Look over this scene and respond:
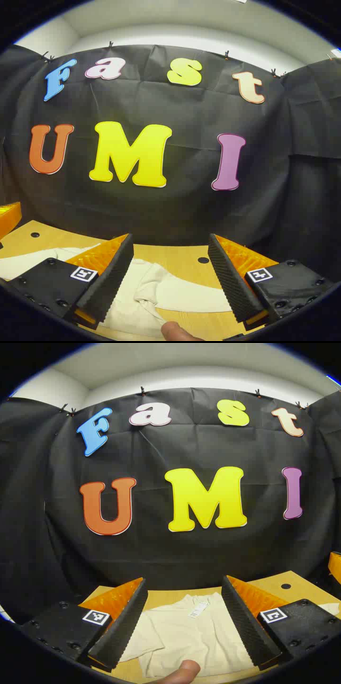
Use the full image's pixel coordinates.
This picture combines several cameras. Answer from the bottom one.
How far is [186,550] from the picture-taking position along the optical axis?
625mm

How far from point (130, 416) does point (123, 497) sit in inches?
20.15

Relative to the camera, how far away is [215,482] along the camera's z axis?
0.592m

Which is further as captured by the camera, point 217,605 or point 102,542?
point 102,542

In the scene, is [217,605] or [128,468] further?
[128,468]

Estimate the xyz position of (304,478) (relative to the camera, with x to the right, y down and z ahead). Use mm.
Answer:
(680, -216, 539)

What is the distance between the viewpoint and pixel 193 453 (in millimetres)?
607

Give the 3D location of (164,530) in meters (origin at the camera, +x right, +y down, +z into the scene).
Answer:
(-0.023, 0.078, 0.632)

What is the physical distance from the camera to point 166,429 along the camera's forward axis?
24.43 inches

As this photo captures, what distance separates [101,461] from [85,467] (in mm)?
109

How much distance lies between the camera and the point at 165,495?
625mm

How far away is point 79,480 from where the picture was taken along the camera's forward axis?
684 millimetres

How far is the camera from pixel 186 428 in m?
0.614

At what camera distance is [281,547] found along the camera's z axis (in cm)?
56.8

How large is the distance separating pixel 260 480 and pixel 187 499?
35.0cm

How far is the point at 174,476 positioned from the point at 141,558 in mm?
425
